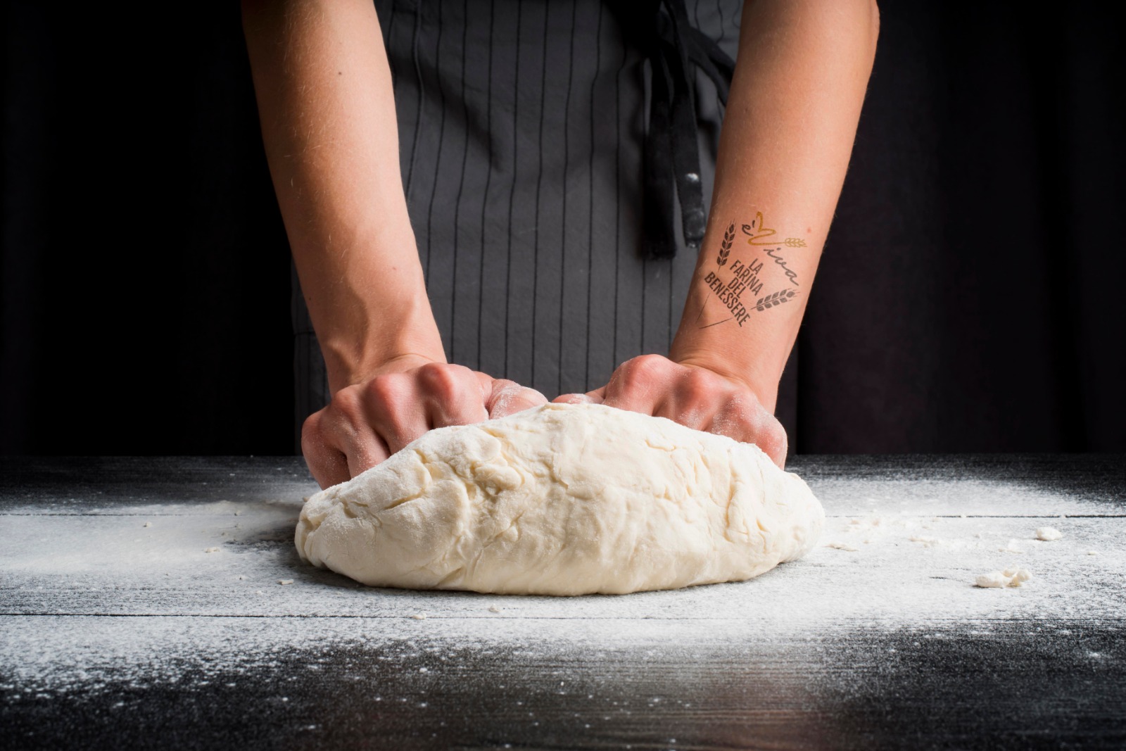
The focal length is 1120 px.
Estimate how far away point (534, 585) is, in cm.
60.2
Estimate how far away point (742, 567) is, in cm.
61.8
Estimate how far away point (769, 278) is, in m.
0.899
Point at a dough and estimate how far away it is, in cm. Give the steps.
Position in the image: (561, 508)
Edge pixels: (300, 521), (818, 503)
Span in the image = √((818 - 300)² + (521 - 503)²) = 518 px
Actual span ≈ 28.5 cm
Depth = focal length × actual span / span in the image = 1120 × 28.5 / 518 = 61.6 cm
